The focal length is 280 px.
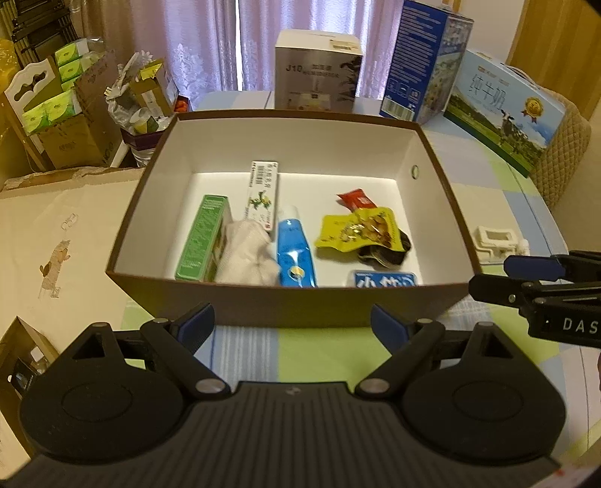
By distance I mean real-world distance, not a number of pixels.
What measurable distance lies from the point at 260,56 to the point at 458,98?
109.1cm

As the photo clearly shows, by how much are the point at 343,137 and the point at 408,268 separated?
0.664ft

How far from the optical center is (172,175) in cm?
34.5

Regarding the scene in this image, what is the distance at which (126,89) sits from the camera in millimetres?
784

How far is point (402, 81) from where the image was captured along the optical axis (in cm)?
47.6

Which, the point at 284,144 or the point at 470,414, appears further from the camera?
the point at 284,144

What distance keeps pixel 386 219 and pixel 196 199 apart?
27.3 centimetres

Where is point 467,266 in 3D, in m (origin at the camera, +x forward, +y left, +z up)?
(0.241, -0.173, -0.028)

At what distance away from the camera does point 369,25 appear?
41.57 inches

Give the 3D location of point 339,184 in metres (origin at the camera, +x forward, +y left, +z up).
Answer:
(0.428, -0.071, 0.083)

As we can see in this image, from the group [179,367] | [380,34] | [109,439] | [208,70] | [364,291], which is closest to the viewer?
[109,439]

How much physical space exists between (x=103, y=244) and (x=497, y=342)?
85.0cm

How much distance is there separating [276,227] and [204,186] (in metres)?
0.144

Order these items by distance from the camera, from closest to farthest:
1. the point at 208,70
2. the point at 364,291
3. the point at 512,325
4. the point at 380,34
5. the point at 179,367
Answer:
the point at 179,367, the point at 364,291, the point at 512,325, the point at 380,34, the point at 208,70

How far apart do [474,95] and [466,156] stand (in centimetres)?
16.7

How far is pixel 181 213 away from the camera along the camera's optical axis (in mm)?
382

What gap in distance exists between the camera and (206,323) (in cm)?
12.8

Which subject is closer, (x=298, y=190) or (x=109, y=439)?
(x=109, y=439)

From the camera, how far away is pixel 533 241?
1.284 ft

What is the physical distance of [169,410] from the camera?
0.049 metres

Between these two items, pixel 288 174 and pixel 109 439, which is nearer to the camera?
pixel 109 439

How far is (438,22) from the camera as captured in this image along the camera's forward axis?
0.335 metres

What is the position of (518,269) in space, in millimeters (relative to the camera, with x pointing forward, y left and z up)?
(175, -185, -26)
